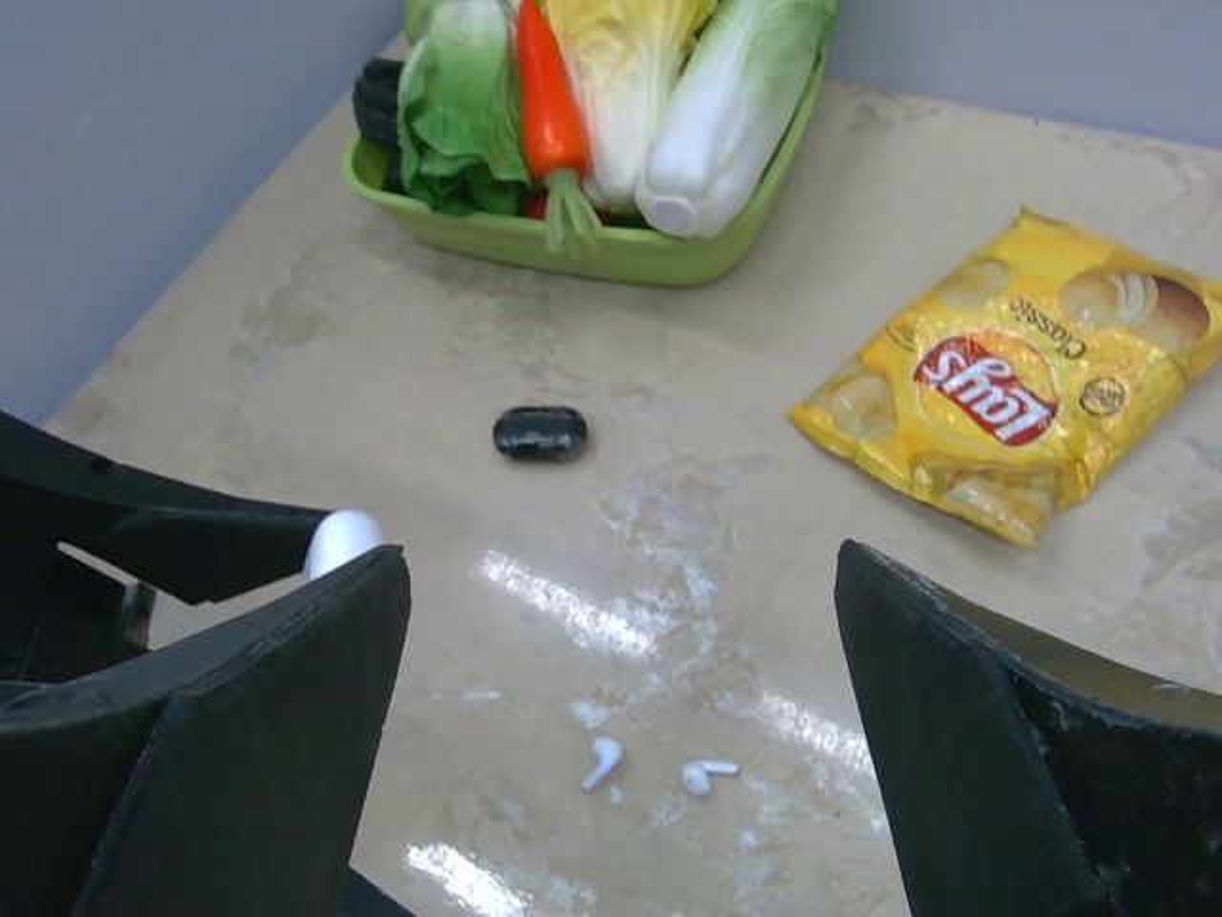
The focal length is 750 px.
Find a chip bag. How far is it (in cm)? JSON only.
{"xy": [1028, 371], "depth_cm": 47.1}
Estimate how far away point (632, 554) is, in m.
0.485
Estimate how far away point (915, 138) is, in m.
0.601
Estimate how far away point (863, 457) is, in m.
0.463
